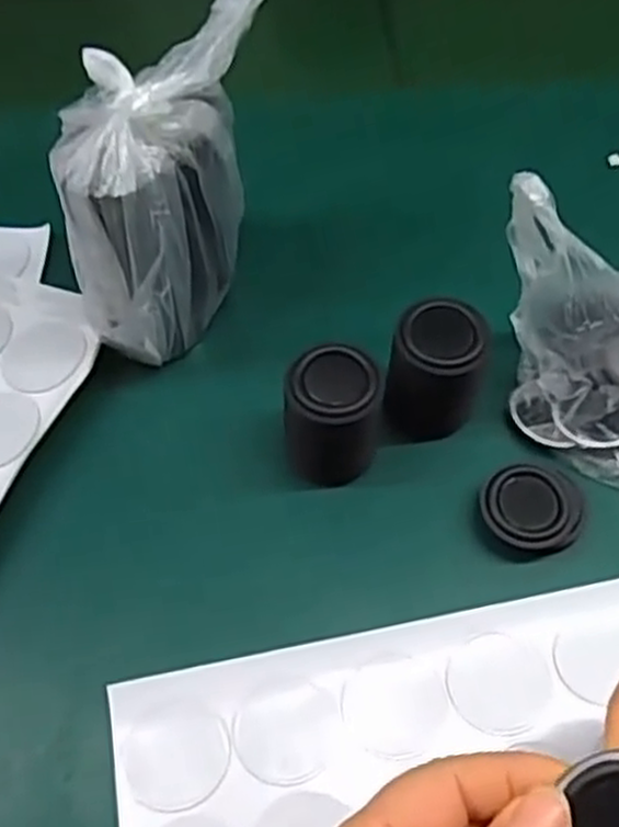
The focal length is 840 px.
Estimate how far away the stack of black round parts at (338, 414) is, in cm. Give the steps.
Opposite edges: (331, 343), (331, 486)
Physical size ≈ 6.0 cm
Size in the image = 486 - 343 = 143 px
Distance = focal length × physical size / size in the image = 840 × 6.0 / 143 = 35.2 cm
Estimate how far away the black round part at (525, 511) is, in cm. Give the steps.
Opposite edges: (477, 511), (585, 511)
Physical size ≈ 4.5 cm
Size in the image = 585 - 477 = 108 px
Distance = focal length × physical size / size in the image = 840 × 4.5 / 108 = 35.0 cm
